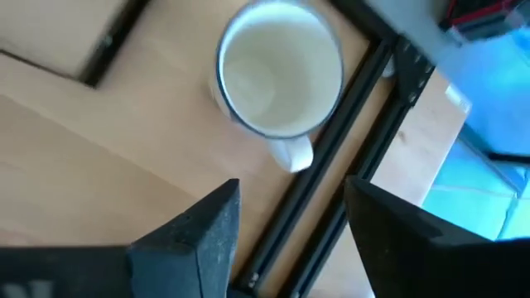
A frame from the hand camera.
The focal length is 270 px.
Q: In standard image coordinates, where y grows downward, which of the white mug @ (277, 79) or the handle @ (291, 151) has the smaller y value?
(A) the handle
(B) the white mug
A: B
Q: Cropping away the upper part of the picture bit by bit, which of the white mug @ (277, 79) or the handle @ (291, 151) is the last to remain?
(A) the handle
(B) the white mug
A: A
